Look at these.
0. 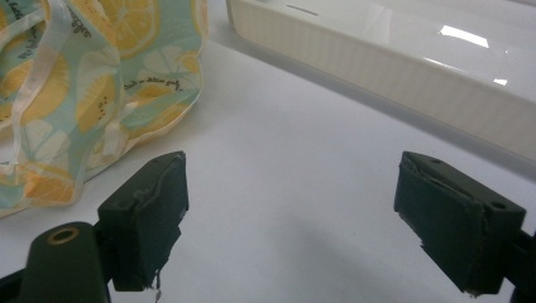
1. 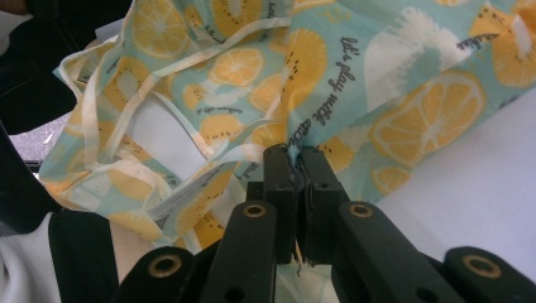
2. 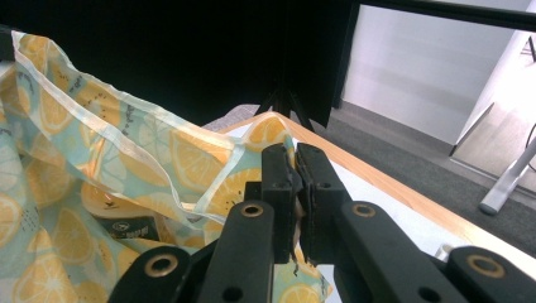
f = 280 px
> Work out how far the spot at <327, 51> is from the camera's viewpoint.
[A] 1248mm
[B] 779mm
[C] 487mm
[A]
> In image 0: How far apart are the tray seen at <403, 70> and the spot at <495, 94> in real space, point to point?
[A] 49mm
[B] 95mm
[A]
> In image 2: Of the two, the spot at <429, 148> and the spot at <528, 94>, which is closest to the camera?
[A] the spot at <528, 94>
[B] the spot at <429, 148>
[B]
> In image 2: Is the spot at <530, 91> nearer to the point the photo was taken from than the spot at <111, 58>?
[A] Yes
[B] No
[B]
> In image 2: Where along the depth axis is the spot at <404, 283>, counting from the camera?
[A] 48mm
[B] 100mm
[A]
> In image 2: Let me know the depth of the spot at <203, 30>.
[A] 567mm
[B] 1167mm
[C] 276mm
[B]
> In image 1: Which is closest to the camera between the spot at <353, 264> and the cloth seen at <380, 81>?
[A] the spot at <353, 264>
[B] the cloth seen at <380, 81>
[A]
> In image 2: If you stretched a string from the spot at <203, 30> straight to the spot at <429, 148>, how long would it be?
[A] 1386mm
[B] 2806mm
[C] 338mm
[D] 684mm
[A]
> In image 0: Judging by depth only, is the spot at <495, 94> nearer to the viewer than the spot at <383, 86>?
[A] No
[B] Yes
[B]
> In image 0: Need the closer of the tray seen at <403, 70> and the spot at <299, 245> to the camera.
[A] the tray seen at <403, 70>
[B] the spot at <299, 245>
[B]
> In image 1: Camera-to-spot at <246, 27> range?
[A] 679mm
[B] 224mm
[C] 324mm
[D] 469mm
[B]
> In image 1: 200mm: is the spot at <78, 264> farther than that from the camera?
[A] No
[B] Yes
[B]
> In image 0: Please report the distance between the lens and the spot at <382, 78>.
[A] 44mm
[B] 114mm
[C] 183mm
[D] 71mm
[C]
